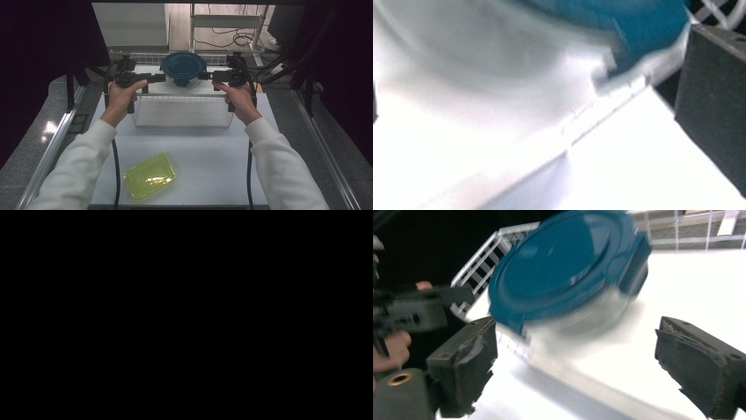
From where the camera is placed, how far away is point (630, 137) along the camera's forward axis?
0.554 metres

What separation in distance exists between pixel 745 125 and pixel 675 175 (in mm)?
489

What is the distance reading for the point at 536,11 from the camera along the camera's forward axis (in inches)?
5.21

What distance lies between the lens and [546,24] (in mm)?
136

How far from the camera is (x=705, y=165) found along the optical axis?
0.612 m

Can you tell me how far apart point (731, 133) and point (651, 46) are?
67mm

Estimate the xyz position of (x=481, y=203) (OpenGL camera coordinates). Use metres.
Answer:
(-0.069, -0.084, -0.376)

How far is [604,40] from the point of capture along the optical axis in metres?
0.146

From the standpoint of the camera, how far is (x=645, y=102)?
2.012 feet

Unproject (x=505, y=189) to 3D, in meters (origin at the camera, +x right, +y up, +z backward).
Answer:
(-0.051, -0.076, -0.397)

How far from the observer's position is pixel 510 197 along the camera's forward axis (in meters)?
0.408

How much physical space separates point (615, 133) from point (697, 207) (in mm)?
129

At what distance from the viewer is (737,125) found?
0.097 meters

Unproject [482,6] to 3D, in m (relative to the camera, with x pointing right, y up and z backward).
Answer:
(-0.024, 0.031, -0.133)

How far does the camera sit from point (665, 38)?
0.166 m
